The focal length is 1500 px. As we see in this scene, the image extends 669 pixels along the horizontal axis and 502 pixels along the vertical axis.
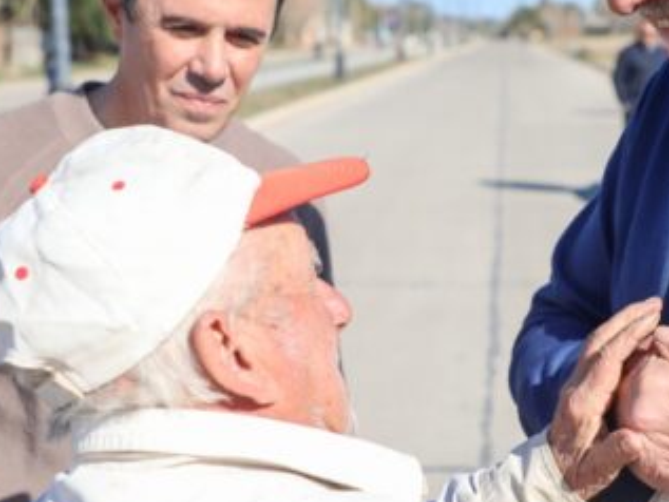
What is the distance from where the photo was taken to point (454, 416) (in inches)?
274

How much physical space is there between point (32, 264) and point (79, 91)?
1.29 metres

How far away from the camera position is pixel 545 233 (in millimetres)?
12493

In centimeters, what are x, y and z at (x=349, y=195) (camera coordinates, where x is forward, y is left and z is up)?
(1539, -15, 57)

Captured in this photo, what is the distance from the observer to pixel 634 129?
7.41 ft

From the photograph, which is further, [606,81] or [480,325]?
[606,81]

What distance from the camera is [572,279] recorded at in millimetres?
2386

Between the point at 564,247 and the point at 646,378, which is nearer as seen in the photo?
the point at 646,378

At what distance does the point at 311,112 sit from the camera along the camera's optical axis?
28853 millimetres

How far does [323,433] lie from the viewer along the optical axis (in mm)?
1589

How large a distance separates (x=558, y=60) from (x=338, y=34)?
94.3ft

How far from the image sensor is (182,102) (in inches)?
104

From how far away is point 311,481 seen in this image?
5.13 ft

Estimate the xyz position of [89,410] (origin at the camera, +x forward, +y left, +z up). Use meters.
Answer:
(1.66, 0.26, -0.17)

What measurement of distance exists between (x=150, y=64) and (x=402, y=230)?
10160 mm

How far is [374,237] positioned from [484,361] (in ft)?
14.4

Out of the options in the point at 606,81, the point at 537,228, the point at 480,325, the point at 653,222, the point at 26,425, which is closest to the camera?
the point at 653,222

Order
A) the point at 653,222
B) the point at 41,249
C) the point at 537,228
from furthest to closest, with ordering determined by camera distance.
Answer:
the point at 537,228 > the point at 653,222 > the point at 41,249

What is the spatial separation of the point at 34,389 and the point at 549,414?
2.53ft

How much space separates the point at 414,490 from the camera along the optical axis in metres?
1.62

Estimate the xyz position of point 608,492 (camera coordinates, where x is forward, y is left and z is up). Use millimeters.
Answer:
(2004, -368, -325)

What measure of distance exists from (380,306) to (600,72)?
41.2 meters

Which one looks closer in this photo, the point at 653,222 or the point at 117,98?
the point at 653,222
